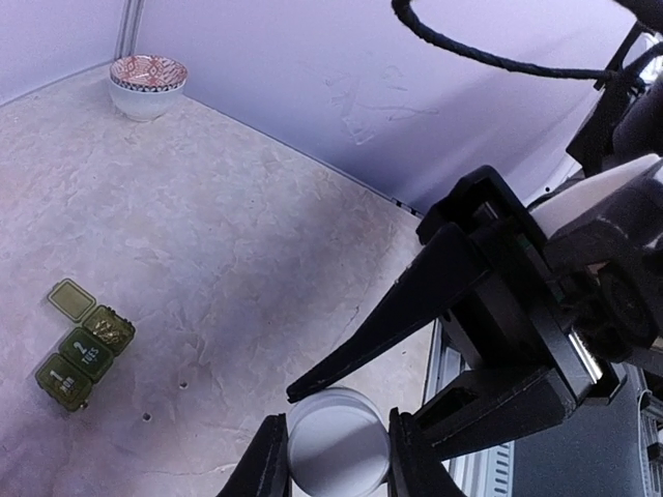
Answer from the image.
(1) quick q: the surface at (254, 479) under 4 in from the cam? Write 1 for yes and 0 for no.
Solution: 1
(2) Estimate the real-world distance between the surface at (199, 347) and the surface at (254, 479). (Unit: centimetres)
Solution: 25.4 cm.
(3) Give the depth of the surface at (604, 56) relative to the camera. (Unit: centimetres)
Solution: 40.8 cm.
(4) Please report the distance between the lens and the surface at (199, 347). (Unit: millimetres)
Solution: 294 mm.
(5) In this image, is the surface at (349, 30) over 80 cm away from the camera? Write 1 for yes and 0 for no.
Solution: 0
